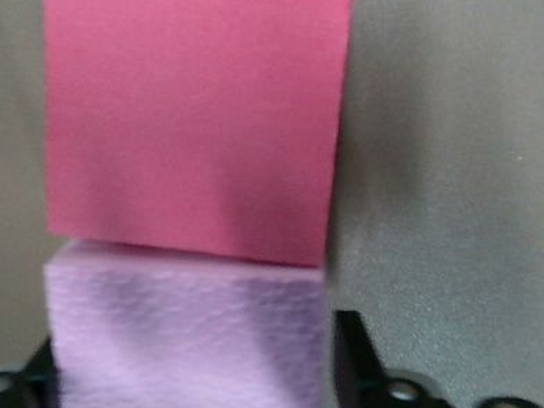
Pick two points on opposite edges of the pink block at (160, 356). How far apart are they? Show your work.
Real size ≈ 6.1 cm
Endpoints: (53, 356), (326, 356)
Apparent size = 326 - 53 = 273 px
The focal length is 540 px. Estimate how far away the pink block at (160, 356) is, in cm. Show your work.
Distance from the camera = focal length * real size / apparent size = 540 * 6.1 / 273 = 12.1 cm
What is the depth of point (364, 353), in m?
0.13
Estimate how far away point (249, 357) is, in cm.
11.3
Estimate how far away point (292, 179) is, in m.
0.10
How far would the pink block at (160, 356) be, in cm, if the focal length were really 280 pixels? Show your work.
Distance from the camera = focal length * real size / apparent size = 280 * 6.1 / 273 = 6.3 cm
